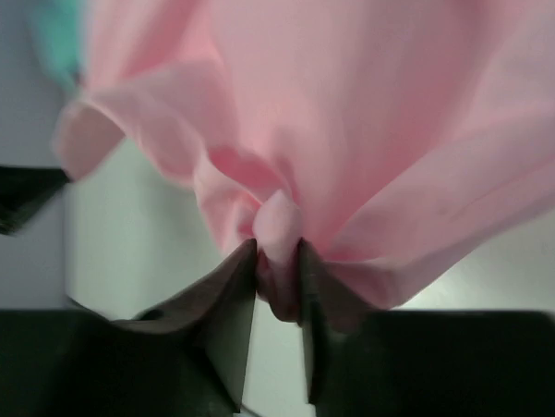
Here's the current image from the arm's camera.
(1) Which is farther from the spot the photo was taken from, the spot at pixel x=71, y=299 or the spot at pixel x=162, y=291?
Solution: The spot at pixel x=71, y=299
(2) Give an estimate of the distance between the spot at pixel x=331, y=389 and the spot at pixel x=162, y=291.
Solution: 58.2 centimeters
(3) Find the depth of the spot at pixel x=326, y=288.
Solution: 9.3 centimeters
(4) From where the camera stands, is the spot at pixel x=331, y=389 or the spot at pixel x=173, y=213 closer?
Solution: The spot at pixel x=331, y=389
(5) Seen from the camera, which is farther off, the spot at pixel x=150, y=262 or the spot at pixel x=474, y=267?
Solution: The spot at pixel x=150, y=262
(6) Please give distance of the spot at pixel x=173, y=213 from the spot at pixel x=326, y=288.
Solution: 52.0 centimeters
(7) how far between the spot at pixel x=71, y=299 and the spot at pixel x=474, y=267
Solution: 80.9 centimeters
